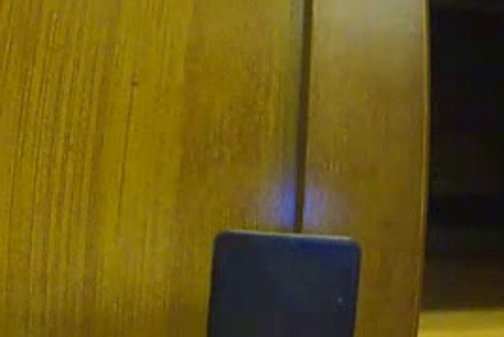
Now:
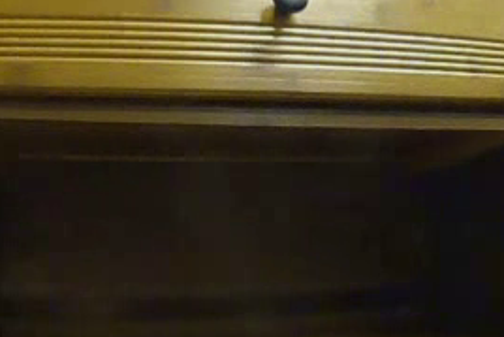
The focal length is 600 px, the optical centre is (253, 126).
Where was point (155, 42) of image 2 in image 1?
out of view
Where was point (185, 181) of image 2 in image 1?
hidden
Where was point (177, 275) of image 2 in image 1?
hidden
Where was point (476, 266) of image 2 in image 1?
out of view
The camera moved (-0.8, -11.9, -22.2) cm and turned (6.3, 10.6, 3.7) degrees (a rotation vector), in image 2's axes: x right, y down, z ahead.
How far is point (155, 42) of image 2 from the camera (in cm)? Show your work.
Same point in image 1: out of view, so can't triangulate
Depth ≈ 41.6 cm
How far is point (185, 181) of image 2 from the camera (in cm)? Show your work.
Same point in image 1: hidden, so can't triangulate
Depth ≈ 74.3 cm
